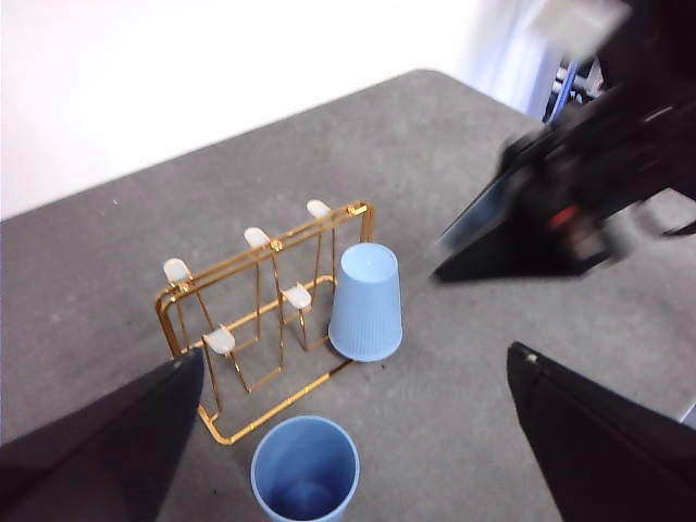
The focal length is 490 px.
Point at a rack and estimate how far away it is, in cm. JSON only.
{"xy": [262, 306], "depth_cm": 63.4}
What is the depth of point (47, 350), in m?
0.57
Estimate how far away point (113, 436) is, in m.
0.09
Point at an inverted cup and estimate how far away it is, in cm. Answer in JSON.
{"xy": [367, 306], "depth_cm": 49.1}
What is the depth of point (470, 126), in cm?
96.2
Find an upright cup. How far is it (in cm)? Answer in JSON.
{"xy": [306, 471], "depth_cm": 46.2}
